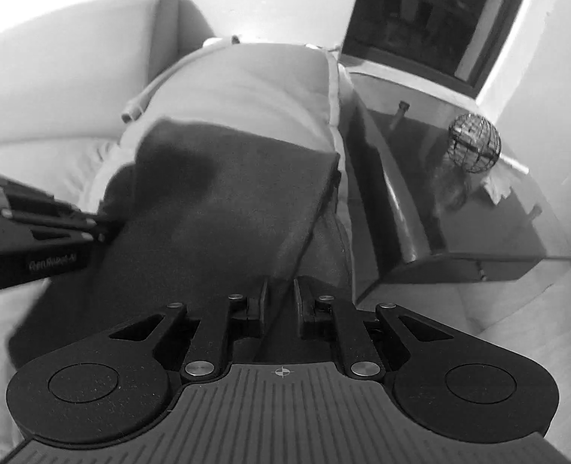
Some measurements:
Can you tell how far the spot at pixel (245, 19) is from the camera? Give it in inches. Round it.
15 inches
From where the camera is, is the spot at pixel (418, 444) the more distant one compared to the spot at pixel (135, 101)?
No
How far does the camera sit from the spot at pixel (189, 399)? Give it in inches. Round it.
2 inches
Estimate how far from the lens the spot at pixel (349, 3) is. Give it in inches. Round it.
14 inches
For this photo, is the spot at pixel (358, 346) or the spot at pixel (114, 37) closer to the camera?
The spot at pixel (358, 346)
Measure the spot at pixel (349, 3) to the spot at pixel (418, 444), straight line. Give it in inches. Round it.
22 inches
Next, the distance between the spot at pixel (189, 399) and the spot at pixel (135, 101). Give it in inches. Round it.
17 inches
